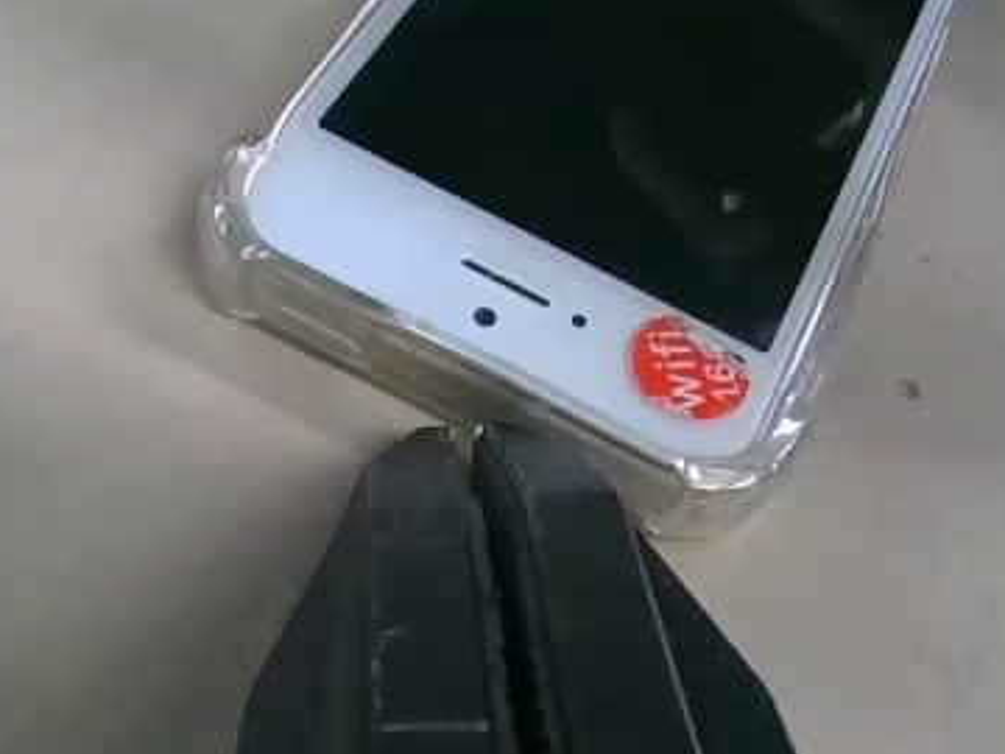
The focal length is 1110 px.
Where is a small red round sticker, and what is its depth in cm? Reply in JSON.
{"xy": [685, 375], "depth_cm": 10.2}
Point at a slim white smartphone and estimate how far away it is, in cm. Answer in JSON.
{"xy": [590, 152], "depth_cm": 11.3}
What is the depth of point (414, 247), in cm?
10.4
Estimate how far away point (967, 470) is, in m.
0.112
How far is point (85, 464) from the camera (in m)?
0.099
